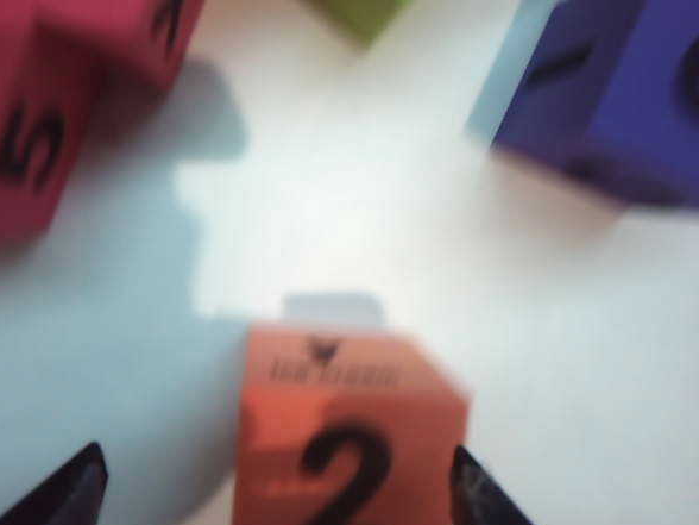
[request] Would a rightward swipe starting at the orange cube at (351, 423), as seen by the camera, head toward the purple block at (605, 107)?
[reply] yes
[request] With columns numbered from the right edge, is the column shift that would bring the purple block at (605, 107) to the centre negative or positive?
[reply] positive
